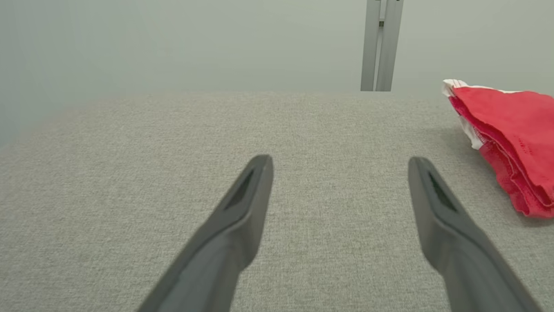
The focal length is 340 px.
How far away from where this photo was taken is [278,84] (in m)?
0.84

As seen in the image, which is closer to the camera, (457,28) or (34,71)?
(457,28)

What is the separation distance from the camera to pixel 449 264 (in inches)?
2.97

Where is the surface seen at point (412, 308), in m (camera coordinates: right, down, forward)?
(0.087, 0.099, 0.207)

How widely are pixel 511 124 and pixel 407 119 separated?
139mm

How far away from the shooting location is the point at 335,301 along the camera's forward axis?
0.22 meters

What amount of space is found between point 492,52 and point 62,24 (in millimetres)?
1008

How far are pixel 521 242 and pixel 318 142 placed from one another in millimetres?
210

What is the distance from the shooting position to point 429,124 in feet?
1.28

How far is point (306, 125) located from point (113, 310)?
0.26m

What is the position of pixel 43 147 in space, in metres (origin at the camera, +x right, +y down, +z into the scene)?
(-0.259, -0.011, 0.414)

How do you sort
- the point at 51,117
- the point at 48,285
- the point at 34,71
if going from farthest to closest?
the point at 34,71
the point at 51,117
the point at 48,285

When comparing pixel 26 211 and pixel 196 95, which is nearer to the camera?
pixel 26 211

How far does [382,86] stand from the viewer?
2.707 ft

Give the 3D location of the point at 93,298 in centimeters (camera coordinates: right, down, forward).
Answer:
(-11.7, 9.2, 23.5)

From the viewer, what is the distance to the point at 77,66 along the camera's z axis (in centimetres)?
85.7

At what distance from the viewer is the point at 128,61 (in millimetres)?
843

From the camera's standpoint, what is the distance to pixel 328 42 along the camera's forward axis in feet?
2.58

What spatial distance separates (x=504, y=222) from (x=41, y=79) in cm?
100.8

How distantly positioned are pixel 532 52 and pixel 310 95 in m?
0.66

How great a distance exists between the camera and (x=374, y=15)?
74.4cm

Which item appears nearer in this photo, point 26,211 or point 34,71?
point 26,211

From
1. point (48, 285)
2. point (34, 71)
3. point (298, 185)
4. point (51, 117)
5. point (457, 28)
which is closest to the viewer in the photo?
point (48, 285)
